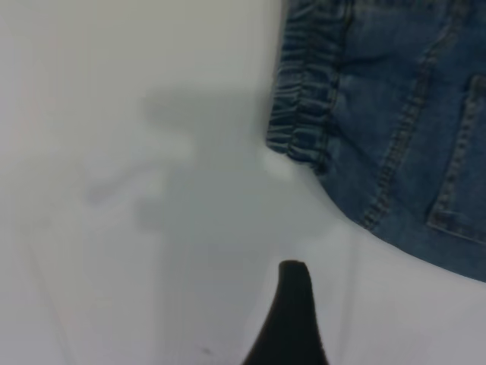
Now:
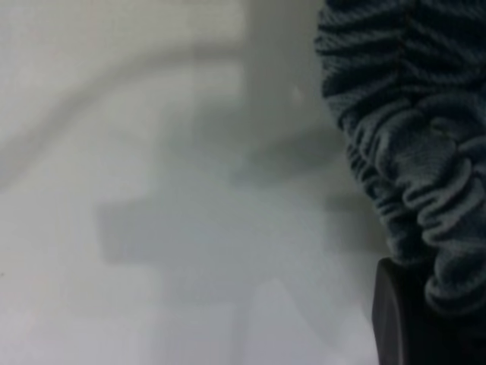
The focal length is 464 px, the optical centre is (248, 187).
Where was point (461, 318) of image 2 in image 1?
on the gripper
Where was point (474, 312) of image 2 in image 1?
on the gripper
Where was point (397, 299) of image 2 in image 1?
on the gripper
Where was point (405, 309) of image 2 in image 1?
on the gripper
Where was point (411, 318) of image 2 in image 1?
on the gripper
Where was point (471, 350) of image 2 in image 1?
on the gripper
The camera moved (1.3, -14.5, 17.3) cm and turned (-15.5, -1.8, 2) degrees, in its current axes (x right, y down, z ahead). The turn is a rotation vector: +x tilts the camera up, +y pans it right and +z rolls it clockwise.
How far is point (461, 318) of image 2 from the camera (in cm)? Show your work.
Match in image 1: it moves with the camera, so can't triangulate
Estimated depth ≈ 10.0 cm
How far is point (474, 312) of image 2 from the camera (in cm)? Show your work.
Match in image 1: it moves with the camera, so can't triangulate
Estimated depth ≈ 10.0 cm
